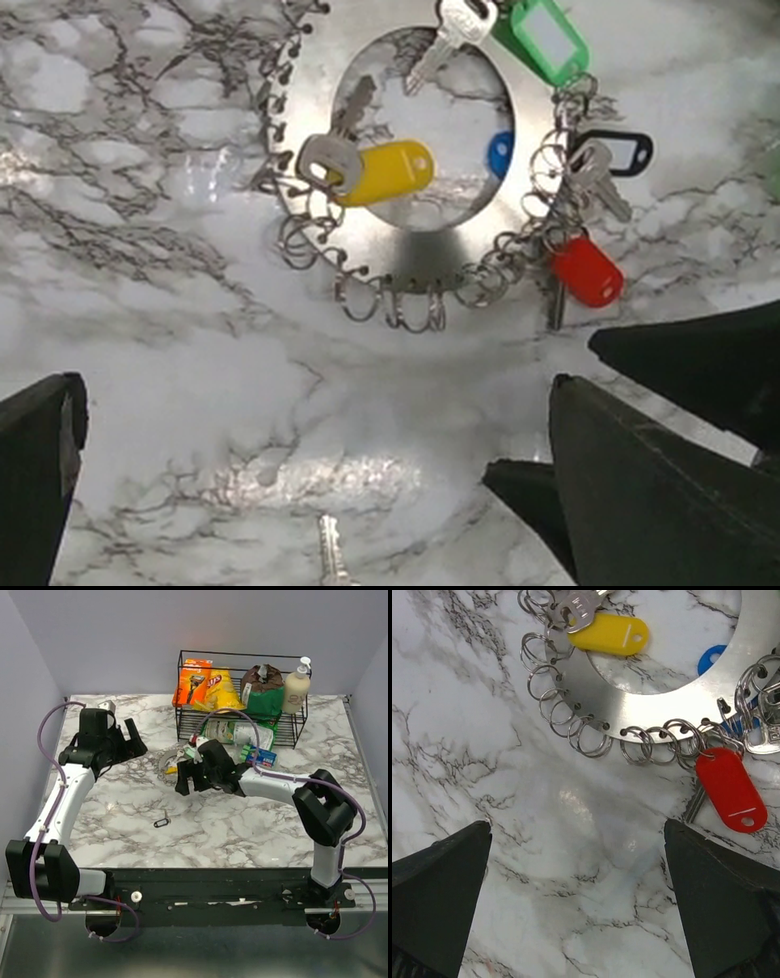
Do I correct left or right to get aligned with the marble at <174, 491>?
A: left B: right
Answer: A: left
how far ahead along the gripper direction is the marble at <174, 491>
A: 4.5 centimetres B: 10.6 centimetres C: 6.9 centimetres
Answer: C: 6.9 centimetres
